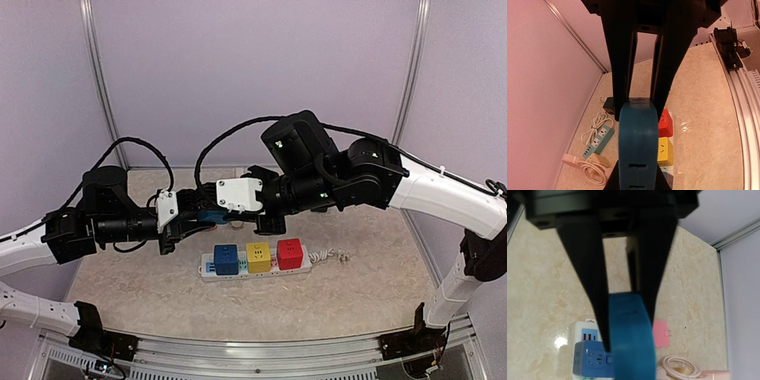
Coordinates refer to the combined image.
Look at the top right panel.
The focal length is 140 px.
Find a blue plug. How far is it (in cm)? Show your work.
Location: (638, 143)
Endpoints: (618, 144), (658, 144)
Apparent span = 658 − 618 = 40 px
Physical span ≈ 1.8 cm
Depth = focal length × physical span ÷ apparent span = 140 × 1.8 ÷ 40 = 6.3 cm
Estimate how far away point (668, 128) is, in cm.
34.8
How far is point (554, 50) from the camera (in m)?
0.671
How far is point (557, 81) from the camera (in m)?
0.668
